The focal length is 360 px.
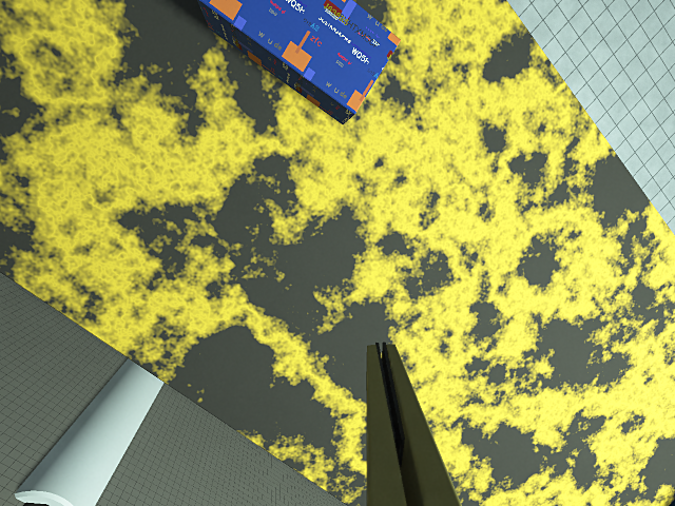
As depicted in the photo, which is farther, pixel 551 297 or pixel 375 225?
pixel 551 297

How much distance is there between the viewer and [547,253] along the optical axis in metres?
0.421

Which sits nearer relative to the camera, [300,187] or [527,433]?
[300,187]

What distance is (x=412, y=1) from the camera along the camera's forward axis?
0.343 meters

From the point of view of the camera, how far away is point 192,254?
35.3cm

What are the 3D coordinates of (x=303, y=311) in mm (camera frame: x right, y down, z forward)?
(-37, 63, 384)

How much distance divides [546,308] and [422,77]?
30.8 cm

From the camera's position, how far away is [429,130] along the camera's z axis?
14.54 inches

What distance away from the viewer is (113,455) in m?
0.445

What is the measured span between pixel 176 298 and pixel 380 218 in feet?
0.736

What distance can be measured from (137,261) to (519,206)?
40.9 centimetres

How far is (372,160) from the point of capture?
366mm

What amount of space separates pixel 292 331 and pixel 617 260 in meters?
0.405

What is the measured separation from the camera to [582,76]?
3.489ft

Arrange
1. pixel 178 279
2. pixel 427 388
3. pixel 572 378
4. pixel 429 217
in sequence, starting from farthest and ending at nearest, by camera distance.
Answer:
1. pixel 572 378
2. pixel 427 388
3. pixel 429 217
4. pixel 178 279

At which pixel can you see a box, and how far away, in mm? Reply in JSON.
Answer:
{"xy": [309, 45], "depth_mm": 282}

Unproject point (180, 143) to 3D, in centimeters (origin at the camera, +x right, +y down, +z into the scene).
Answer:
(-14.6, -10.2, 33.3)

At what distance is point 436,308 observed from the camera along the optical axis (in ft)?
1.345
